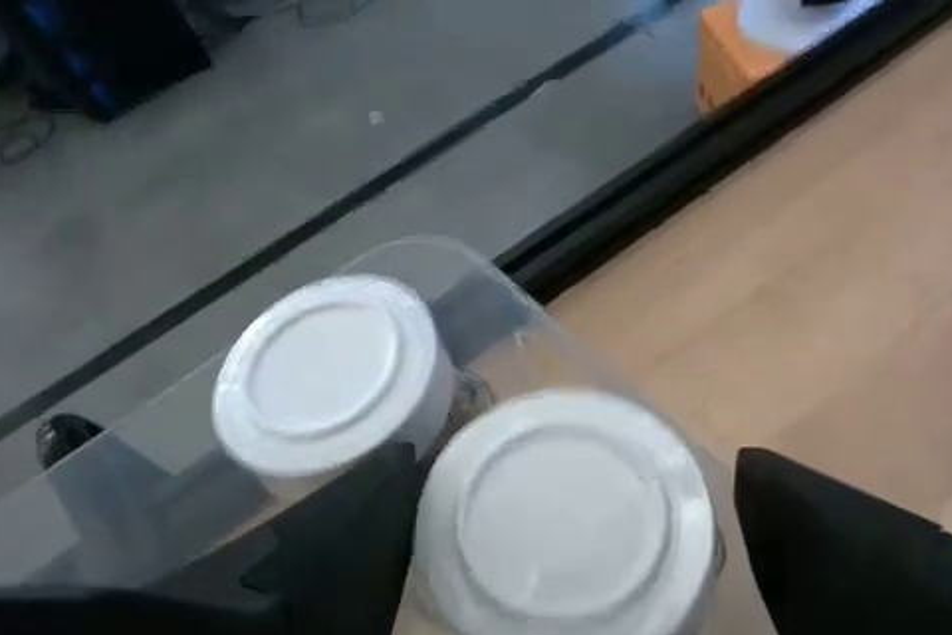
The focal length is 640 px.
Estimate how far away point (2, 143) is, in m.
2.348
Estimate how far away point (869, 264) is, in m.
0.242
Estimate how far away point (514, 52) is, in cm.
198.8
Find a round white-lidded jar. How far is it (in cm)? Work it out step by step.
Position in the image: (564, 518)
Opposite edges: (426, 490), (708, 584)
Span in pixels = √((708 − 426)² + (584 − 490)²) = 297 px
Physical span ≈ 4.3 cm
Depth = focal length × physical span ÷ span in pixels = 640 × 4.3 ÷ 297 = 9.3 cm
